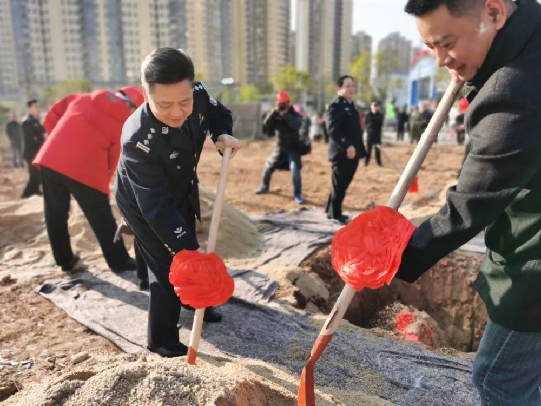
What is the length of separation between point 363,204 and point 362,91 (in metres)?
41.3

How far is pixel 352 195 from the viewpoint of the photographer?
26.8 ft

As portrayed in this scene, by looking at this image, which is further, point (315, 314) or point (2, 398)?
point (315, 314)

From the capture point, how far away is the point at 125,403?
1616 mm

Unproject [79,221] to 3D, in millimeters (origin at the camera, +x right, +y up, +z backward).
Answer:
(-2261, -215, -5219)

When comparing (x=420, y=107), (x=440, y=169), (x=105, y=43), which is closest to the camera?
(x=440, y=169)

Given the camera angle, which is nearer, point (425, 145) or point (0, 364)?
point (425, 145)

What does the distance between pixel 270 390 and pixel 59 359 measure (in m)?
1.41

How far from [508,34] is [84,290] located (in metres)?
3.47

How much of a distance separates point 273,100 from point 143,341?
1696 inches

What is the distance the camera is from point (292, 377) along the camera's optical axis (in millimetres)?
2275

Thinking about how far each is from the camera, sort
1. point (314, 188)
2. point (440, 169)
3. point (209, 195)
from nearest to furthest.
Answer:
1. point (209, 195)
2. point (314, 188)
3. point (440, 169)

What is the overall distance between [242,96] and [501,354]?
49941 millimetres

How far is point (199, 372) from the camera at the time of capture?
1.77 metres

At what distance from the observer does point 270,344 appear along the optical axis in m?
2.72

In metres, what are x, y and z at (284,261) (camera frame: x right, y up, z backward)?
(0.13, -0.57, -4.29)

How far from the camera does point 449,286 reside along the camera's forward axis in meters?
4.10

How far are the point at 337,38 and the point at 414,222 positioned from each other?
66657mm

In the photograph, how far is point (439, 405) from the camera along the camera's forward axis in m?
2.11

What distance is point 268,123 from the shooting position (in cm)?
705

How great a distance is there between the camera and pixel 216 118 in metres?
2.68

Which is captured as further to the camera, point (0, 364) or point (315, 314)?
point (315, 314)

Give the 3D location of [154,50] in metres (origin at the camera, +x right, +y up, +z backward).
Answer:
(-0.54, 0.71, -2.06)
